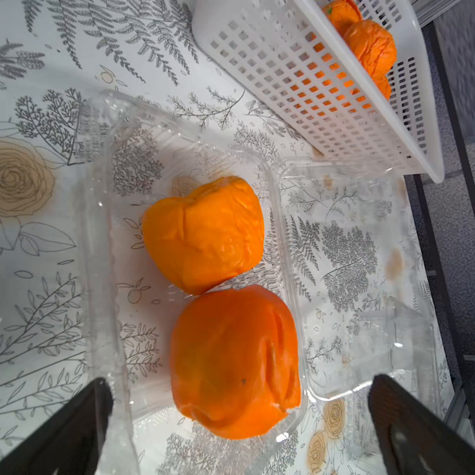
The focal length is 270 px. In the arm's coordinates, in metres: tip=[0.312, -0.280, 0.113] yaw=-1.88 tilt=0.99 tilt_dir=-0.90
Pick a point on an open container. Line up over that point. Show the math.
Open container: at (107, 246)
Spot straight below the gripper: (137, 361)
Offset right in the image ≈ -0.026 m
Offset up in the image ≈ 0.063 m
Image right, in the arm's axes = (cos(yaw), sin(yaw)) = (cos(-1.88), sin(-1.88)) = (-0.304, -0.953)
Image up, in the arm's axes = (-sin(yaw), cos(yaw)) = (0.953, -0.304)
Move = offset right · image right + offset up · image up = -0.026 · (-0.304, -0.953) + 0.063 · (0.953, -0.304) = (0.068, 0.006) m
Goal = tip + move = (0.312, -0.280) + (0.068, 0.006) = (0.380, -0.274) m
Distance to move = √(0.068² + 0.006²) = 0.068 m
Lined up to begin with (within 0.02 m)? 0.068 ≥ 0.02, so no
